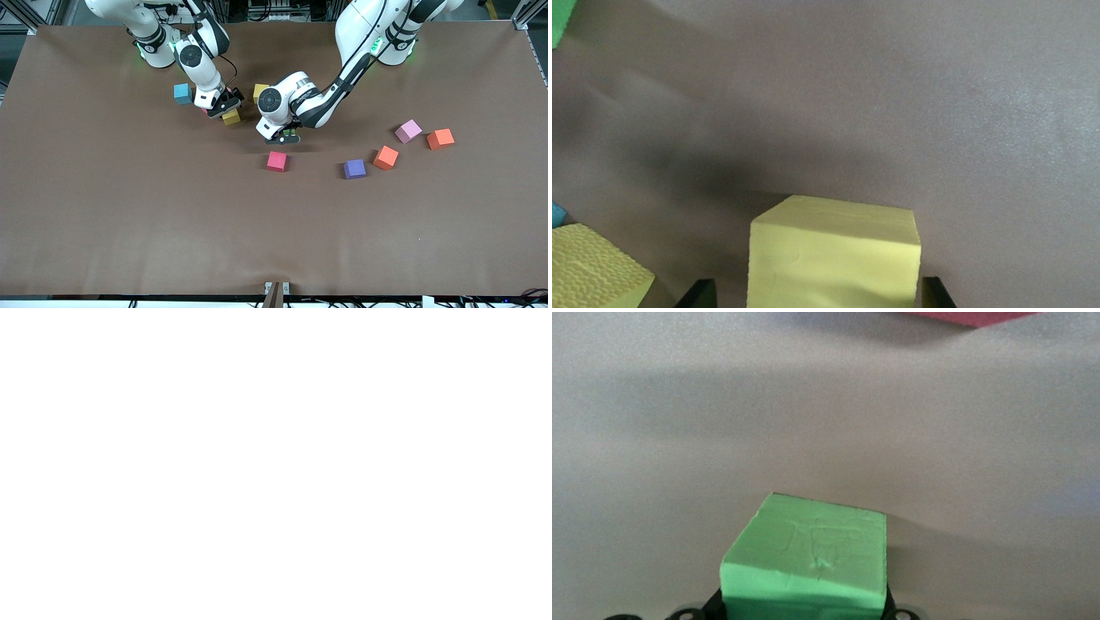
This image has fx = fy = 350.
* **measured fingertip distance to the yellow block @ column 834, row 285:** 4 cm.
